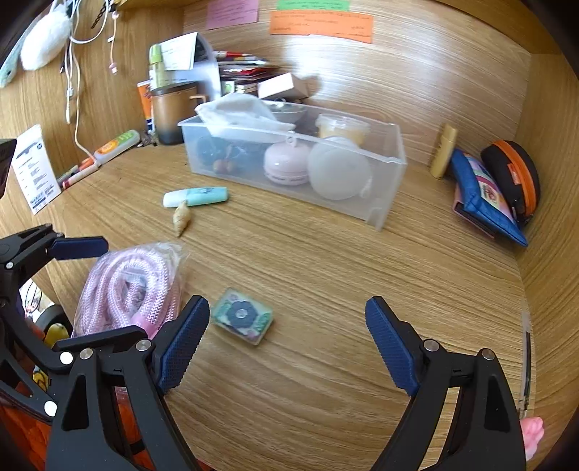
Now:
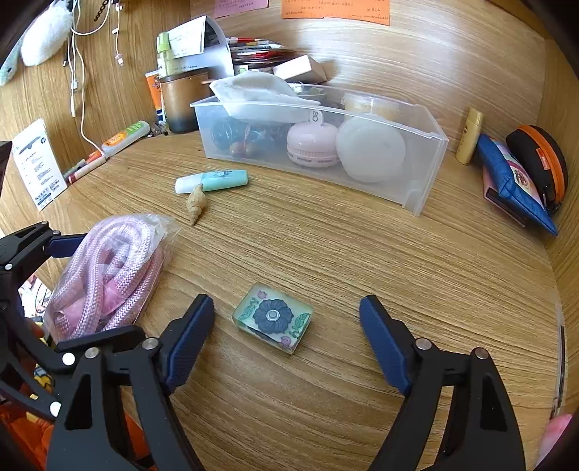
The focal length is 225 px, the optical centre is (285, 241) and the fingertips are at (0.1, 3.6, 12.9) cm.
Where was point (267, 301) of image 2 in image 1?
[237, 303]
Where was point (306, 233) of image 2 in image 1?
[275, 246]
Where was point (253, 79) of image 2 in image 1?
[235, 103]
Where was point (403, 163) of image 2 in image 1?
[366, 183]
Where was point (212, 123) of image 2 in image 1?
[197, 141]
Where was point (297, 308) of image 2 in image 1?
[260, 308]
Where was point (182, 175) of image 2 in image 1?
[170, 189]
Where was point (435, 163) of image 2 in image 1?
[395, 184]
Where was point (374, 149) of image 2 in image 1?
[340, 171]
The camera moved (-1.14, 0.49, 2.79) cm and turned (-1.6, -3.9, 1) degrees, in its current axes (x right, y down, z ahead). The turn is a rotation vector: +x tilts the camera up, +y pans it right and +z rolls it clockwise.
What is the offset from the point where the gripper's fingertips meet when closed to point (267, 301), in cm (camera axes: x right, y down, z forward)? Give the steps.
In image 1: (237, 303)
Lens distortion: too large to triangulate
Depth ≈ 11.3 cm
Right of the camera = (x − centre x) × depth / focal length = (267 − 285) × 11.3 / 225 = -0.9 cm
Down from the camera = (y − centre y) × depth / focal length = (301 − 241) × 11.3 / 225 = 3.0 cm
Offset = (right, down, depth) − fingertips = (-0.9, 3.0, 11.3) − (0.1, 3.6, 12.9) = (-1.0, -0.6, -1.6) cm
Between the fingers? yes
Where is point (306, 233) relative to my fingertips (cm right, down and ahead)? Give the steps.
In image 1: (275, 246)
Lens distortion: small
With the camera's turn undone = (275, 246) rotated by (1.6, 3.9, -1) degrees = (290, 240)
Parallax in x = 290 − 306 = -16 px
Pixels from centre = 290 − 285 = 5 px
Depth = (focal length × move right − pixels from centre × move ahead) / parallax = (225 × (-1.14) − 5 × 2.79) / (-16) = (-256.5 − 13.95) / (-16) = -270.45 / (-16) = 16.9 cm
Right of the camera = (x − centre x) × depth / focal length = (306 − 285) × 16.9 / 225 = 1.6 cm
Down from the camera = (y − centre y) × depth / focal length = (233 − 241) × 16.9 / 225 = -0.6 cm
Offset = (right, down, depth) − fingertips = (1.6, -0.6, 16.9) − (0.1, 3.6, 12.9) = (1.5, -4.2, 4.0) cm
Between the fingers? no
